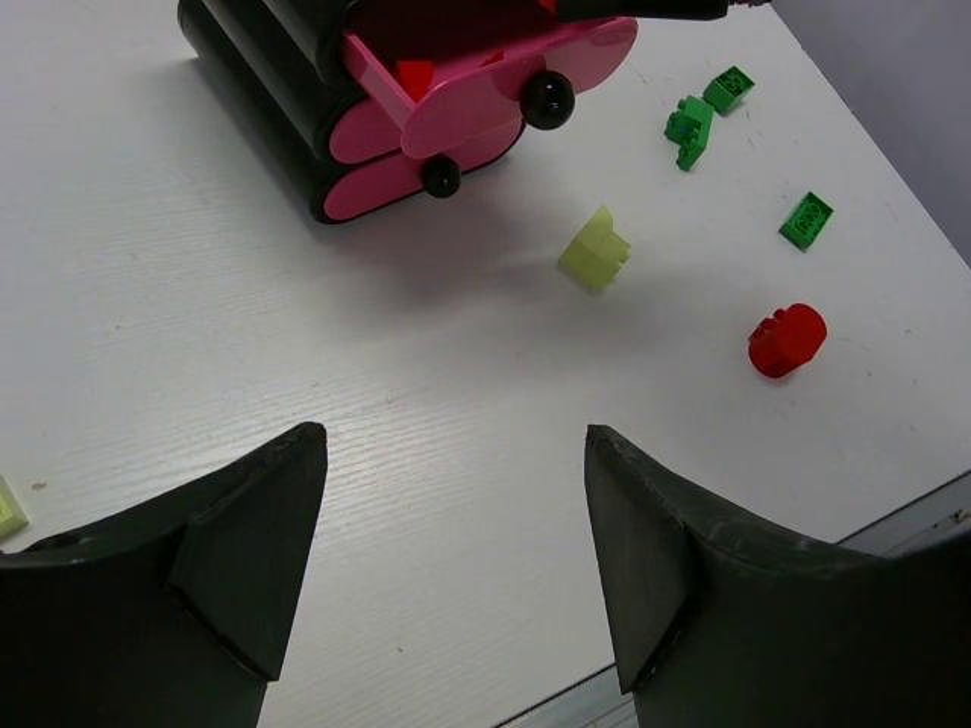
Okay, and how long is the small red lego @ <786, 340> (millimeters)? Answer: 67 mm.
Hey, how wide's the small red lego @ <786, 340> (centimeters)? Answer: 4.3 cm.
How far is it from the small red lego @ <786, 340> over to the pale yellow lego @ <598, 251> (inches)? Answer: 6.6 in.
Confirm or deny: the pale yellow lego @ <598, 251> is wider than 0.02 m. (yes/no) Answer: Yes.
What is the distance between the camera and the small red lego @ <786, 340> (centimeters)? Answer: 47.1 cm.
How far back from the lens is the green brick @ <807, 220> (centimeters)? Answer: 57.3 cm.
